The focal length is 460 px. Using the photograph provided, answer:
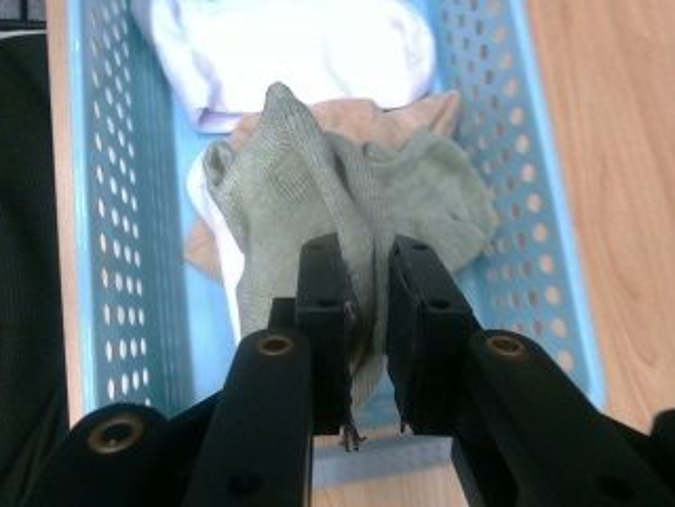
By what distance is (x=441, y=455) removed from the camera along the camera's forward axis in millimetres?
186

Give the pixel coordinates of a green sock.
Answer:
[336,191]

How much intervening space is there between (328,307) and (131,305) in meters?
0.169

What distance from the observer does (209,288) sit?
0.257 m

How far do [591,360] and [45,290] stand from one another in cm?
29.2

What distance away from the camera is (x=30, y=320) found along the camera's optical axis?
258 millimetres

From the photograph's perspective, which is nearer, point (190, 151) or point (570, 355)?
point (570, 355)

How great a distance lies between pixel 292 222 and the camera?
0.347 feet

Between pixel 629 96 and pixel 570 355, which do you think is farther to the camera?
pixel 629 96

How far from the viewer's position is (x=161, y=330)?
24.8cm

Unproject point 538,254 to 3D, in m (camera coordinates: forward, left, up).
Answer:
(0.227, -0.098, -0.001)

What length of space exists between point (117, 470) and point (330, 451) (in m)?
0.140

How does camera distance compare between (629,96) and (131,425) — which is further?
(629,96)

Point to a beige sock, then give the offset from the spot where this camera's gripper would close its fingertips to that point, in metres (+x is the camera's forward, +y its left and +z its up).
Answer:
(368, 117), offset (0.155, -0.014, 0.088)

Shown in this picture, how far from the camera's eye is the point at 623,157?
32.4cm

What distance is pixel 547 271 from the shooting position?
8.77 inches

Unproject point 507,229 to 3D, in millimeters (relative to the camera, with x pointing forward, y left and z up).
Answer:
(249, -91, 13)

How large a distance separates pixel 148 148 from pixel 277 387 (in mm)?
238

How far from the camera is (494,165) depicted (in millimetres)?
256
